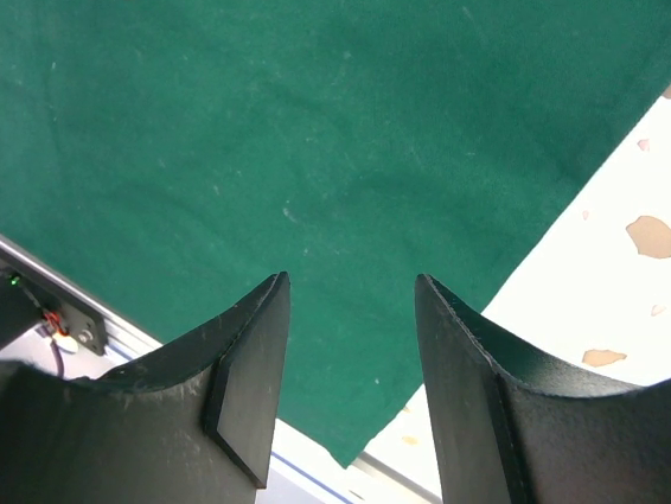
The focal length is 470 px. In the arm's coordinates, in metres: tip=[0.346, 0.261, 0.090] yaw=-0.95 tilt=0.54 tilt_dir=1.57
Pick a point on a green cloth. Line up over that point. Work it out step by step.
Green cloth: at (358, 113)
Where the gripper would land: (427, 184)
Gap right in the image ≈ -0.033 m
Gap up in the image ≈ 0.027 m
Image right, in the arm's axes = (cos(yaw), sin(yaw)) = (cos(-0.95), sin(-0.95)) = (0.582, -0.813)
Image up, in the arm's axes = (-sin(yaw), cos(yaw)) = (0.813, 0.582)
Move = gap right × image right + gap up × image up = -0.033 × (0.582, -0.813) + 0.027 × (0.813, 0.582) = (0.003, 0.043) m
Goal = tip + move = (0.346, 0.261) + (0.003, 0.043) = (0.349, 0.304) m
Distance to move = √(0.003² + 0.043²) = 0.043 m
Lined up before the move (within 0.02 m)? 0.043 ≥ 0.02, so no
